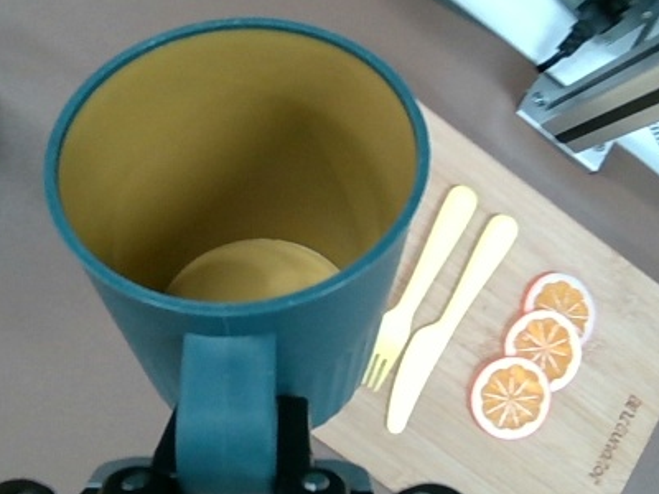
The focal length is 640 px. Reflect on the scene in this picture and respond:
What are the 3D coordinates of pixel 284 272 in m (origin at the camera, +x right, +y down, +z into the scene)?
(-0.016, 0.009, 0.224)

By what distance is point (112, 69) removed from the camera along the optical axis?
5.87 inches

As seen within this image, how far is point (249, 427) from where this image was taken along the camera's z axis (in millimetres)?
120

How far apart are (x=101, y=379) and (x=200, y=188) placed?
0.864 ft

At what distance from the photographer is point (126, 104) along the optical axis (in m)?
0.156

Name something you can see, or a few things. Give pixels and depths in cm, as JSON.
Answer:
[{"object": "cup", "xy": [243, 229], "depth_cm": 22.5}]

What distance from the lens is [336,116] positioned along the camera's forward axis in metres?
0.171

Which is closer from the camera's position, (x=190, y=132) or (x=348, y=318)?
(x=348, y=318)

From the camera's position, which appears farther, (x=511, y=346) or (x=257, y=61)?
(x=511, y=346)

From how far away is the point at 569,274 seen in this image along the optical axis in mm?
486

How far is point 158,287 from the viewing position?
8.26 inches

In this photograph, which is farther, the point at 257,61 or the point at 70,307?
the point at 70,307

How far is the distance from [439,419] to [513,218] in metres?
0.154

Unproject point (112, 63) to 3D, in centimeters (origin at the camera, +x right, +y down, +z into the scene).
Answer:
(-5.3, -4.5, 14.9)

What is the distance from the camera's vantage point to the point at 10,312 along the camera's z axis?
402 mm

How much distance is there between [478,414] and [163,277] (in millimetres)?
306

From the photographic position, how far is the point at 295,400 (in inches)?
6.28

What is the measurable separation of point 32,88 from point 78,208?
1.075 ft
